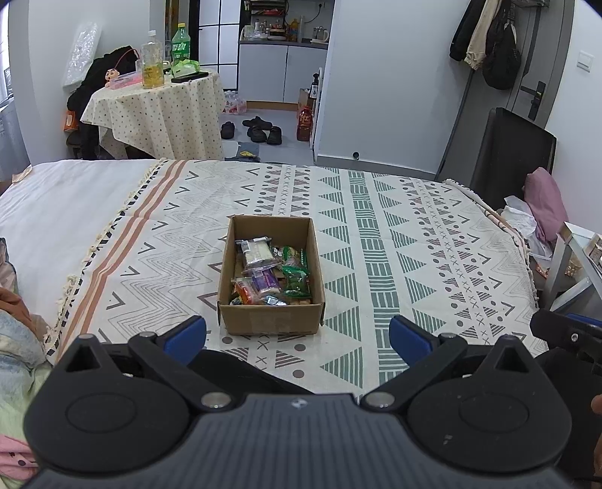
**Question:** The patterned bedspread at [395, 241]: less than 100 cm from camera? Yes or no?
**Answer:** Yes

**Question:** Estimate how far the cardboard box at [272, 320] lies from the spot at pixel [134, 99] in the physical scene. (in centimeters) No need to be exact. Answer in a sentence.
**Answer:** The real-world distance between the spot at pixel [134, 99] and the cardboard box at [272, 320] is approximately 88 cm.

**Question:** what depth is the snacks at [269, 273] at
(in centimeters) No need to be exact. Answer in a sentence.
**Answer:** From the lens, the snacks at [269, 273] is about 48 cm away.

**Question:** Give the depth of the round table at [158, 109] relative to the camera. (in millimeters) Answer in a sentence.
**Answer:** The round table at [158, 109] lies at roughly 795 mm from the camera.

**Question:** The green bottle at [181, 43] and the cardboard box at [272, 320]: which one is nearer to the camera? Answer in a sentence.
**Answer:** Between the green bottle at [181, 43] and the cardboard box at [272, 320], the one that comes first in depth is the cardboard box.

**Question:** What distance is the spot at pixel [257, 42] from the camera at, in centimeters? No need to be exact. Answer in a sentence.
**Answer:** Relative to the camera, the spot at pixel [257, 42] sits at a depth of 213 cm.

